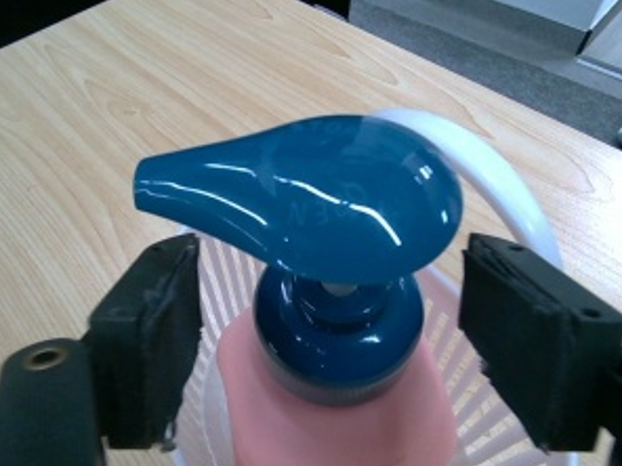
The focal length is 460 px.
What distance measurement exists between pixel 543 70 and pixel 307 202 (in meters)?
1.53

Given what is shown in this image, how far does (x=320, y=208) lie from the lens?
6.4 centimetres

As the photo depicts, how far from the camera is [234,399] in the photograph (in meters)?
0.12

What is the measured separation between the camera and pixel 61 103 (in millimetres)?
348

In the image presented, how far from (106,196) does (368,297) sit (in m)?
0.26

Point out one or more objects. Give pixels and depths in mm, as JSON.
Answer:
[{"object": "white slatted basket", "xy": [496, 185], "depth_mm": 105}, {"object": "pink bottle", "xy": [341, 429], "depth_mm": 104}]

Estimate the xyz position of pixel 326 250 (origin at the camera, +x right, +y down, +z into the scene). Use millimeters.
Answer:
(2, 3, 65)

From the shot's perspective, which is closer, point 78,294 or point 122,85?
point 78,294

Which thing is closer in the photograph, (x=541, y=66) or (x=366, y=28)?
(x=541, y=66)

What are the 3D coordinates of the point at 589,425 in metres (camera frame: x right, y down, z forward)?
(0.044, 0.031, 0.073)

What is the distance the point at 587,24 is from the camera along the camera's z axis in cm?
132.7

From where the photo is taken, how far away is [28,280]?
0.831 feet

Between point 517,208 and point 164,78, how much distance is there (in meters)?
0.34

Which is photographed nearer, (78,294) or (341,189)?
(341,189)

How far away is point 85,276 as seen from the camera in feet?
0.84

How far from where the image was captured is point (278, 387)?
0.10 m

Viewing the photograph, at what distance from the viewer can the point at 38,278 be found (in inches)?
10.02

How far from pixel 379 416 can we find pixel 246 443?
39 millimetres
